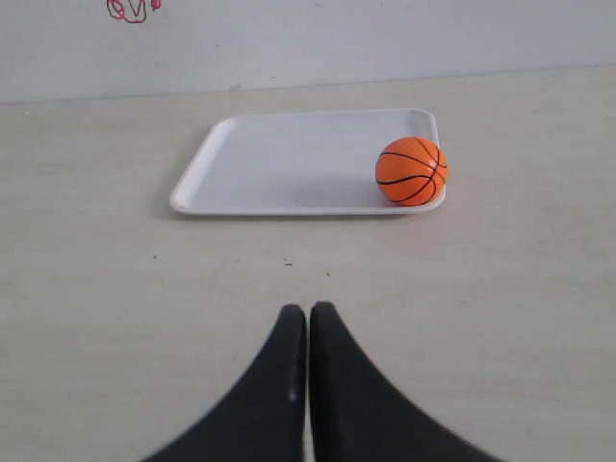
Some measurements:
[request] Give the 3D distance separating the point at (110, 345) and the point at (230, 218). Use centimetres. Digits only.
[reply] 15
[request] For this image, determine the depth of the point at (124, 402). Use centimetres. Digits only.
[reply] 30
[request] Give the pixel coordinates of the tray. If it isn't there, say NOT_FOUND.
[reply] (290, 164)
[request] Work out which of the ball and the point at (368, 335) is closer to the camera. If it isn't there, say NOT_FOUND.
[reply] point at (368, 335)
